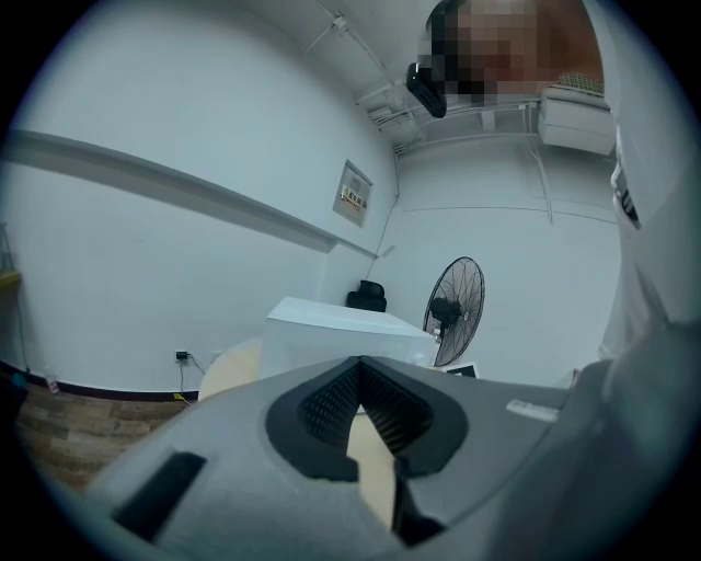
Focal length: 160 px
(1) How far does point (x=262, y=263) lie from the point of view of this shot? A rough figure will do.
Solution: 44 in
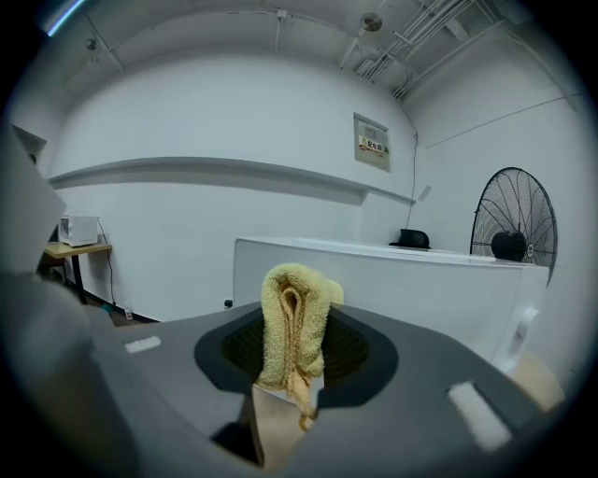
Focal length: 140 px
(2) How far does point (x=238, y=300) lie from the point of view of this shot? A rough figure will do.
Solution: 6 in
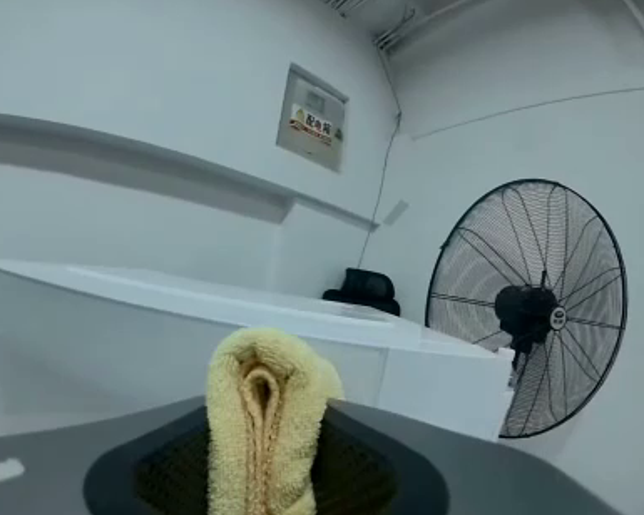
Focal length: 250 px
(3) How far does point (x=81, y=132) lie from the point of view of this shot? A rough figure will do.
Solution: 26 in
